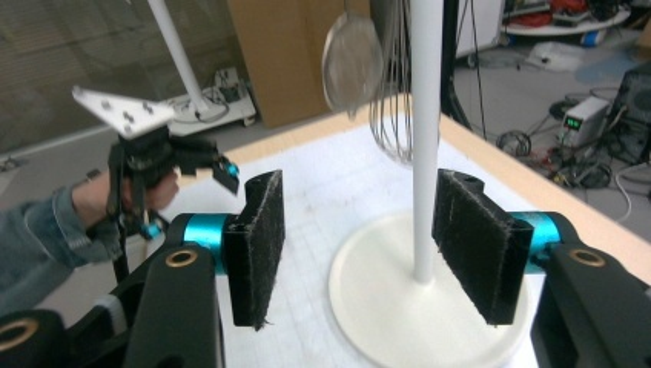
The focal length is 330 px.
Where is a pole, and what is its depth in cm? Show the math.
Location: (426, 138)
Edge pixels: (413, 142), (438, 142)
Span in the image = 438 - 413 = 25 px
Physical span ≈ 1.8 cm
Distance from the camera = focal length · physical span / span in the image = 330 · 1.8 / 25 = 23.8 cm
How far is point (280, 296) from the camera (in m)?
0.39
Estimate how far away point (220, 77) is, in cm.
230.3
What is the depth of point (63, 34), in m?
2.05
